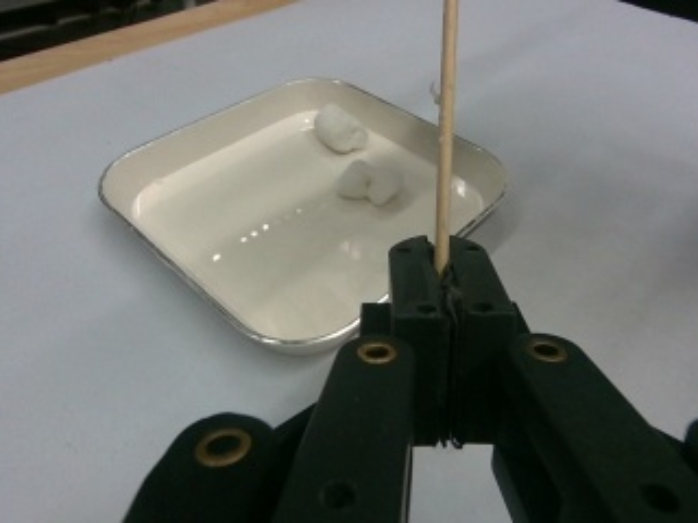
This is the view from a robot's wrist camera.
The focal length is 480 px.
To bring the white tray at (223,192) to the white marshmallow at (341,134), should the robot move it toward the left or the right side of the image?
right
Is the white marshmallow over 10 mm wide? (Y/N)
Y
